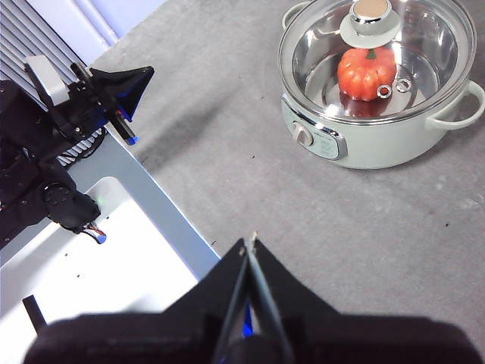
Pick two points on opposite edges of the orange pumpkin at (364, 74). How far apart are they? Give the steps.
Real size ≈ 7.9 cm
Edges: (337, 76), (395, 72)
Size in the image = sqrt((395 - 337)^2 + (76 - 72)^2) = 58 px
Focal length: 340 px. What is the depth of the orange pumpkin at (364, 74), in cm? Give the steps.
Depth = focal length * real size / size in the image = 340 * 7.9 / 58 = 46.3 cm
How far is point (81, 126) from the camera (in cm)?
44.0
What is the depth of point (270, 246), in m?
0.504
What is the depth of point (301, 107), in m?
0.441
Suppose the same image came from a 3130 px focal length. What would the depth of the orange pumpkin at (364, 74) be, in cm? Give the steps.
Depth = focal length * real size / size in the image = 3130 * 7.9 / 58 = 426.3 cm
